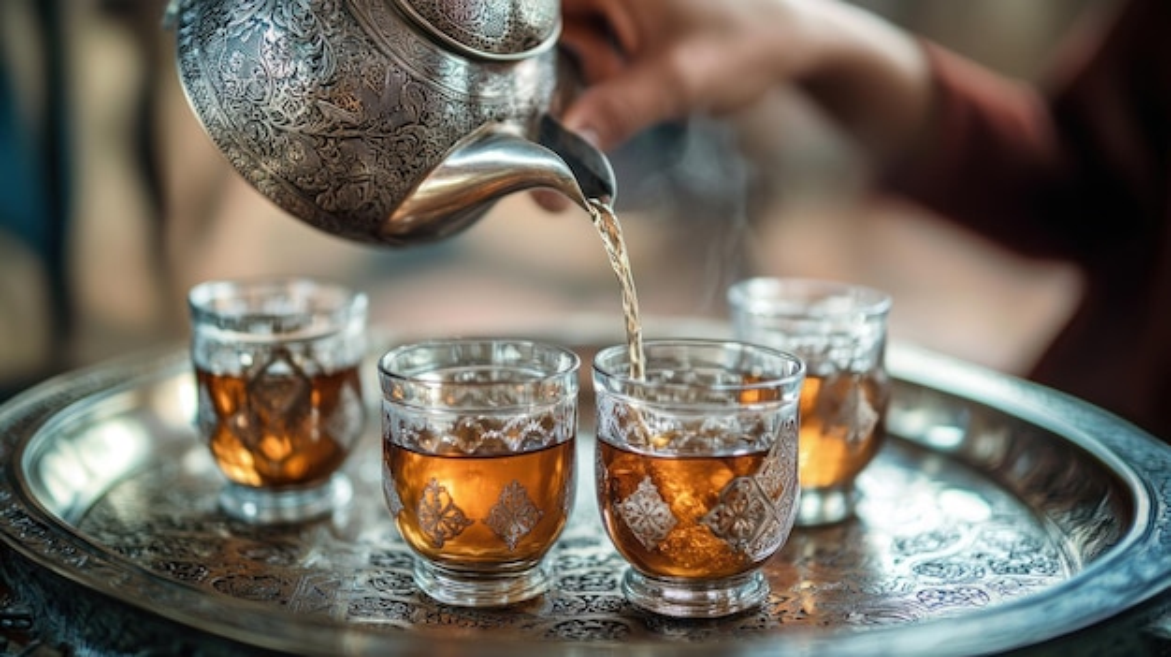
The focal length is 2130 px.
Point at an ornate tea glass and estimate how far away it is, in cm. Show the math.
Position in the image: (696, 470)
Edge pixels: (694, 616), (700, 341)
Size in the image = √((700 - 694)² + (616 - 341)²) = 275 px
True size ≈ 7.8 cm
Distance from the camera = focal length × true size / size in the image = 2130 × 7.8 / 275 = 60.4 cm
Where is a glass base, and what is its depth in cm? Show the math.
Position in the image: (696, 594)
Edge pixels: (623, 592), (767, 596)
Size in the image = √((767 - 623)² + (596 - 592)²) = 144 px
True size ≈ 4.2 cm
Distance from the camera = focal length × true size / size in the image = 2130 × 4.2 / 144 = 62.1 cm
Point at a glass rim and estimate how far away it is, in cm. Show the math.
Position in the image: (696, 343)
Edge pixels: (593, 362), (805, 365)
Size in the image = √((805 - 593)² + (365 - 362)²) = 212 px
True size ≈ 6.4 cm
Distance from the camera = focal length × true size / size in the image = 2130 × 6.4 / 212 = 64.3 cm
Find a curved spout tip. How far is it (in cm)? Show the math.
Position in the image: (498, 178)
Edge pixels: (382, 225), (599, 152)
Size in the image = √((599 - 382)² + (225 - 152)²) = 229 px
True size ≈ 6.8 cm
Distance from the camera = focal length × true size / size in the image = 2130 × 6.8 / 229 = 63.2 cm
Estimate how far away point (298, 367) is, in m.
0.696
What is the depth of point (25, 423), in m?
0.723
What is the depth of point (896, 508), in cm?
71.1
